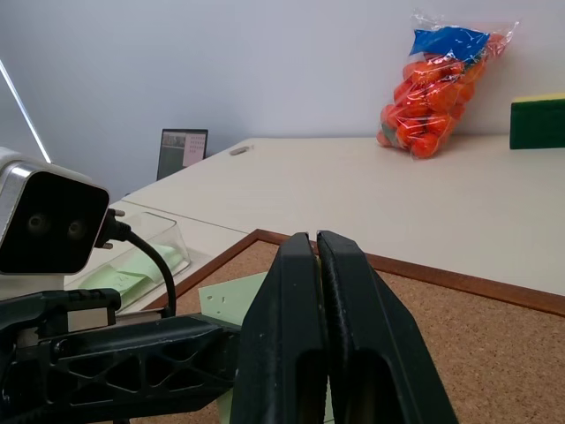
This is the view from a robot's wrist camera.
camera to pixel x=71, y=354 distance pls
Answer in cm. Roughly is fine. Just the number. 11
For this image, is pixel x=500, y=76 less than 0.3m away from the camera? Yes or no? no
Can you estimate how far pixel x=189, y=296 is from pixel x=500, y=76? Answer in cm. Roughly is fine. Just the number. 53
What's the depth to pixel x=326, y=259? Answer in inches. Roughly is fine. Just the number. 3
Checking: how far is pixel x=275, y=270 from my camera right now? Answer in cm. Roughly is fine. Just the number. 7
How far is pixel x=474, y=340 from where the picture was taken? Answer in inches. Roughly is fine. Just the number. 8
